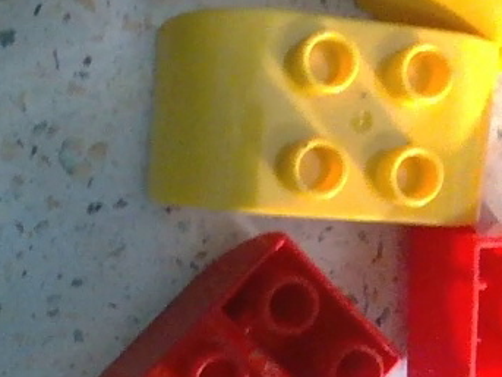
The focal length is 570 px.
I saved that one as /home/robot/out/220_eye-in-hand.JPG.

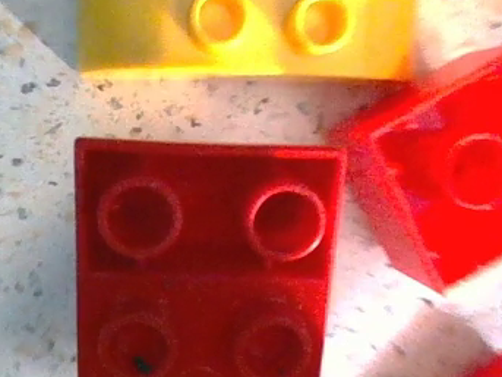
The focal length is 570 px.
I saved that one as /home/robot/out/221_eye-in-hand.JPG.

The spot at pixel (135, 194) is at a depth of 6.4 cm.
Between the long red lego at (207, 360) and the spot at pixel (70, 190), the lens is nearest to the long red lego at (207, 360).
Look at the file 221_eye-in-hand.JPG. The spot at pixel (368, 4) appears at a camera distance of 9.7 cm.
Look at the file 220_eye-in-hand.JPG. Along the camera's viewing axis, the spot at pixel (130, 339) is 10.5 cm out.
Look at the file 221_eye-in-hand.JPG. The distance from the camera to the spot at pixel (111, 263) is 6.5 cm.
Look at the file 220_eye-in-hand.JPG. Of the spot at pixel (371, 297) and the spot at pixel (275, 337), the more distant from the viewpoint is the spot at pixel (371, 297).
